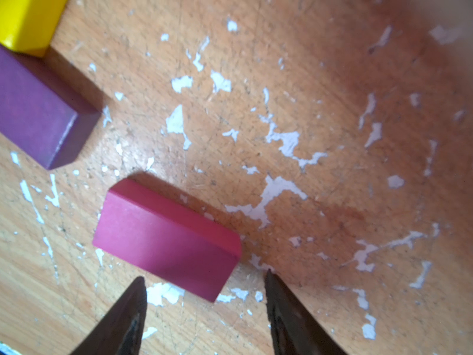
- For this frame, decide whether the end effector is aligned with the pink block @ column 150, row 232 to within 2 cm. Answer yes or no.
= No
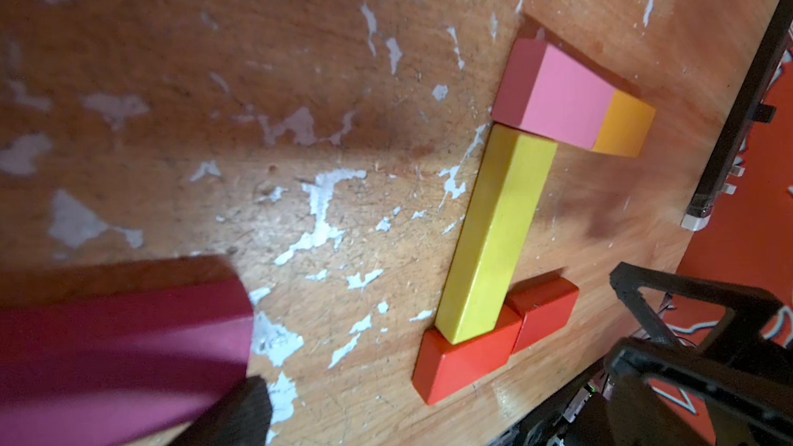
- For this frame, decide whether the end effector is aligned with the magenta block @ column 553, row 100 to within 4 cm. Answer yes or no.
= No
